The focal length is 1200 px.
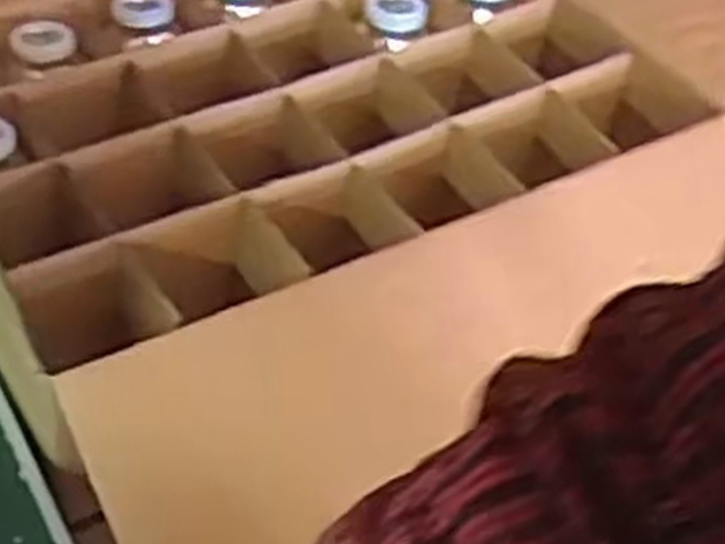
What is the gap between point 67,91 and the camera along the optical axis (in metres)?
1.034

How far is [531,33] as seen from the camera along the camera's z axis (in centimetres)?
113.4

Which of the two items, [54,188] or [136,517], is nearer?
[136,517]

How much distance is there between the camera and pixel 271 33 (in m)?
1.111

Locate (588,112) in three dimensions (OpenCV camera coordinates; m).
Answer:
(0.197, -0.142, 1.091)

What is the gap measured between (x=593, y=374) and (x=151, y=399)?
48.1 cm

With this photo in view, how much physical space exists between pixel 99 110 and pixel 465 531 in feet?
2.475

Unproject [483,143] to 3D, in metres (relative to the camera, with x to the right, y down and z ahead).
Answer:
(0.102, -0.111, 1.050)

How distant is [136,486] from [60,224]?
0.835ft

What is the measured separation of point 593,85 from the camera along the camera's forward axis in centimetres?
106.4

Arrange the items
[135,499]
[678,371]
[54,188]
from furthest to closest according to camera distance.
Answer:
[54,188]
[135,499]
[678,371]

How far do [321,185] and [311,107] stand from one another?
11.3 cm

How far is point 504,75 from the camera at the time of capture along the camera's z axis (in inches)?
46.49

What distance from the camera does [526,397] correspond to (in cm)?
40.9

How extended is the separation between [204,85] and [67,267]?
306mm

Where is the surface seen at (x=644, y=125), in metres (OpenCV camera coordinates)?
(0.255, -0.135, 1.132)

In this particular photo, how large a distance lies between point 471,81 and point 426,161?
18.4cm

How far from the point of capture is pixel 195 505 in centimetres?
84.6

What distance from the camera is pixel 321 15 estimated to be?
1131 mm

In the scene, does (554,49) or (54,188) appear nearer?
(54,188)

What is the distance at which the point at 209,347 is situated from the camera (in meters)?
0.823

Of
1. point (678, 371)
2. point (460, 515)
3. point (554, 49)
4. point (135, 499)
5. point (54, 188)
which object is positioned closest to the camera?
point (678, 371)
